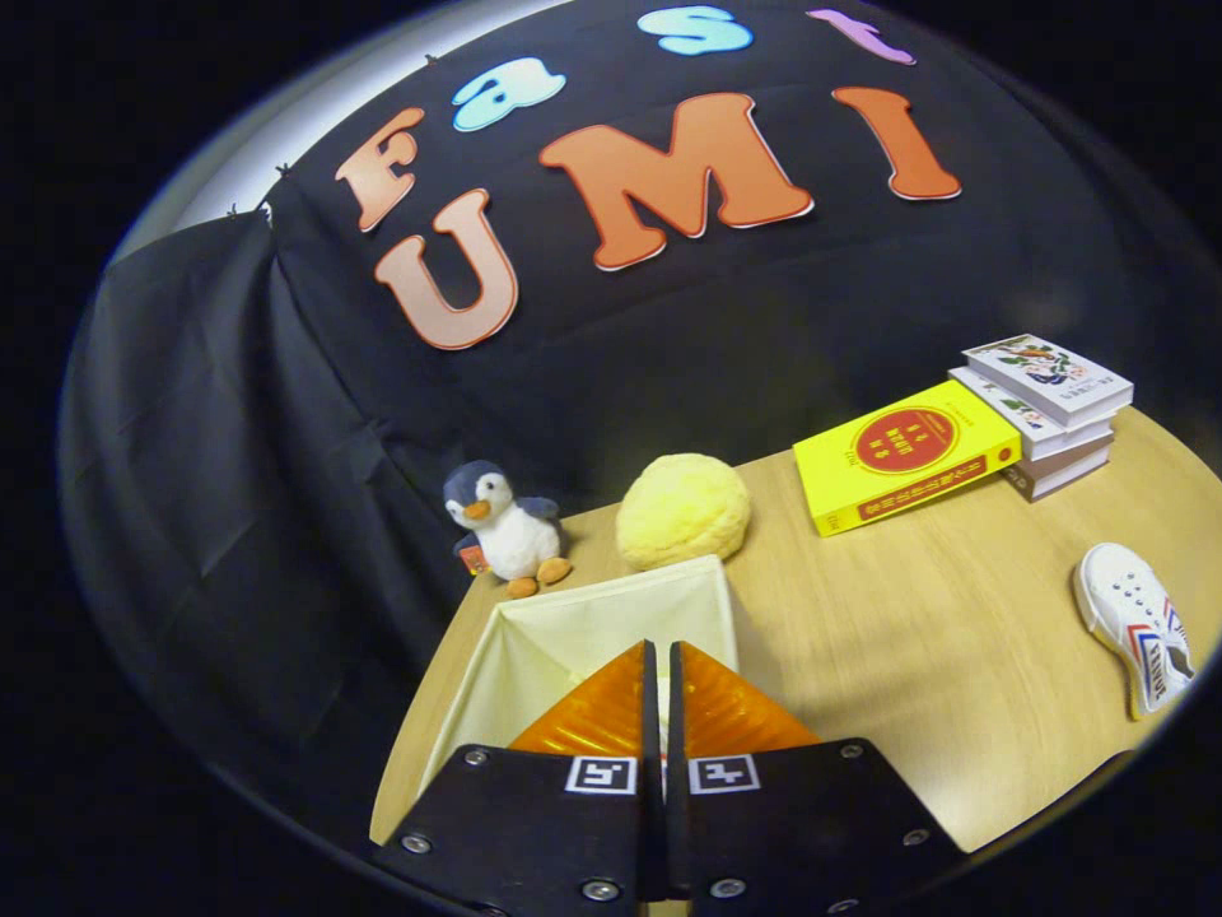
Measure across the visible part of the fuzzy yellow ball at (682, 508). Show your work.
Physical size ≈ 15.0 cm
Edges: (616, 518), (749, 498)
Apparent size = √((749 − 616)² + (518 − 498)²) = 134 px
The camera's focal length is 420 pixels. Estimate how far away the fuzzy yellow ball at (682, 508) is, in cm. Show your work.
Distance = focal length × physical size / apparent size = 420 × 15.0 / 134 = 47.0 cm
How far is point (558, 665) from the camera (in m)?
0.336
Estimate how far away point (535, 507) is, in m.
0.582
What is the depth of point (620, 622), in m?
0.291
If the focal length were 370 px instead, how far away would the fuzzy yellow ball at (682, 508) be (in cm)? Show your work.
Distance = focal length × physical size / apparent size = 370 × 15.0 / 134 = 41.4 cm
